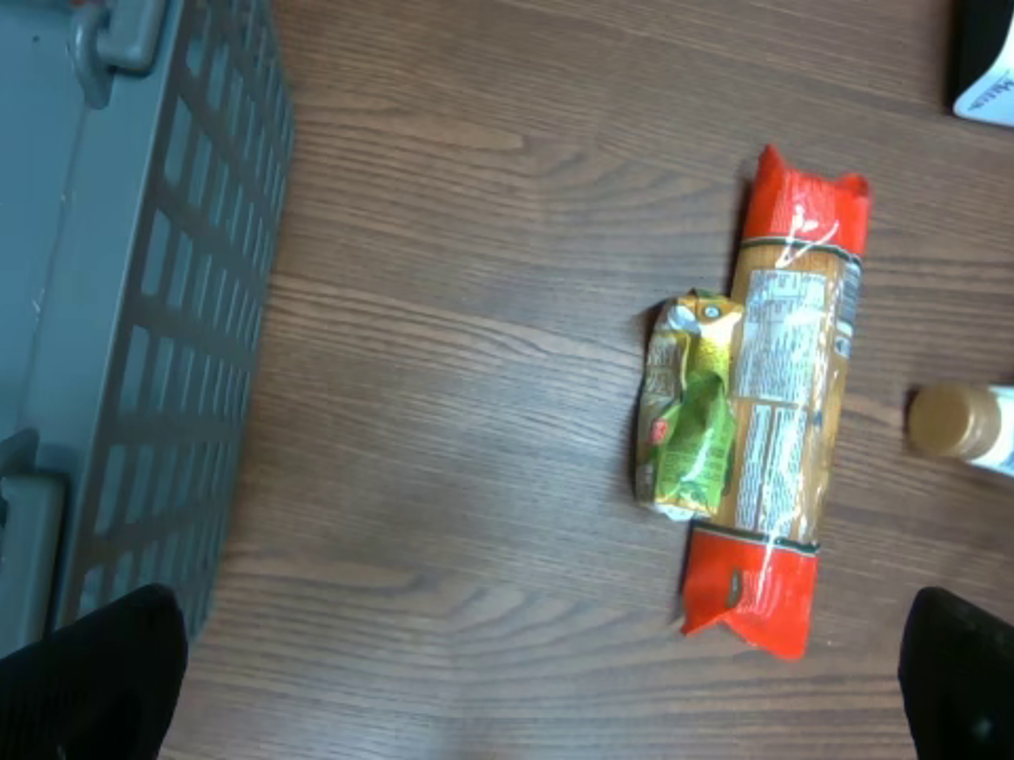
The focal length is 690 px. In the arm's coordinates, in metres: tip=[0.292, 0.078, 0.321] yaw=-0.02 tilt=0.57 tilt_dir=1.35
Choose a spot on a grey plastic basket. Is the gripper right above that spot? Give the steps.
Grey plastic basket: pixel (68, 492)
Where the gripper would land: (464, 490)
Offset right in the picture ≈ -0.106 m
Offset up in the picture ≈ 0.013 m
Picture right, in the arm's axes = (cos(yaw), sin(yaw)) = (cos(-0.02), sin(-0.02)) = (1.000, -0.020)
Picture up, in the arm's axes = (-sin(yaw), cos(yaw)) = (0.020, 1.000)
Move = offset right × picture right + offset up × picture up = -0.106 × (1.000, -0.020) + 0.013 × (0.020, 1.000) = (-0.106, 0.015) m
Target = tip + move = (0.292, 0.078) + (-0.106, 0.015) = (0.186, 0.093) m
Length of the move = √((-0.106)² + 0.015²) = 0.107 m
Lined up (within 0.02 m)? 0.107 ≥ 0.02, so no
